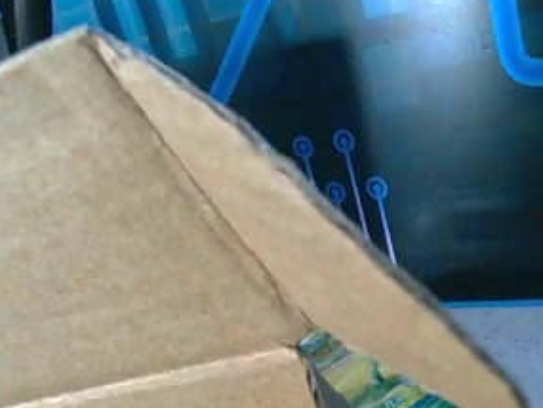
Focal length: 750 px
The z-distance from the camera to the surface at (29, 35) is 43 centimeters.
The camera is separated from the surface at (425, 258) by 57 centimeters.
From the lens, the surface at (199, 23) is about 60 centimeters away.
